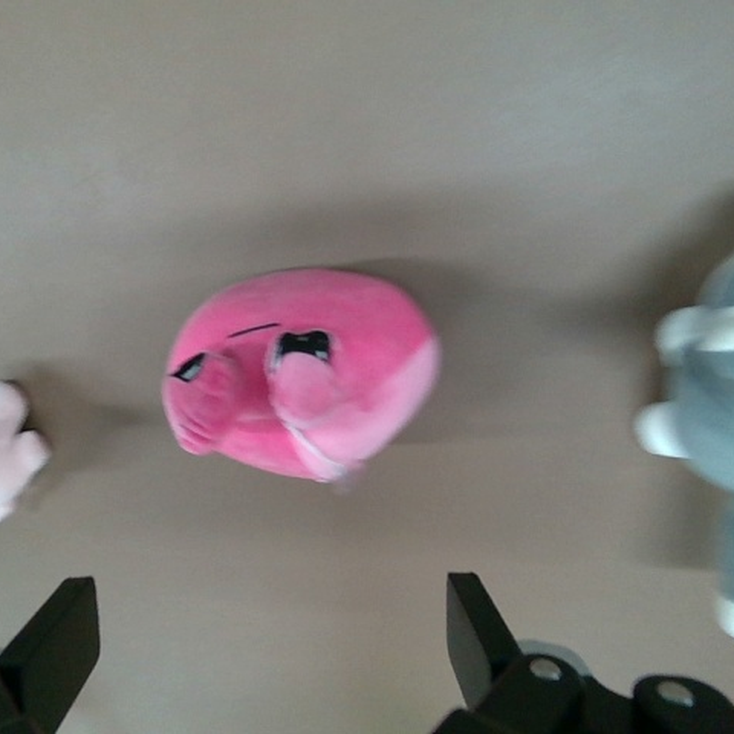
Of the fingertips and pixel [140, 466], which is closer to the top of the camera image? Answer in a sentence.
Pixel [140, 466] is nearer the top of the camera image than the fingertips.
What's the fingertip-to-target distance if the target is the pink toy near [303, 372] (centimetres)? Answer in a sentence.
Right now, the pink toy near [303, 372] is 14.3 cm from the gripper tips.
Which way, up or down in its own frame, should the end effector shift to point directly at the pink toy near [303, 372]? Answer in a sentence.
In the end effector's frame, the vertical direction toward the pink toy near [303, 372] is up.
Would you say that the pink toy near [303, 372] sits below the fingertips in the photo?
No.
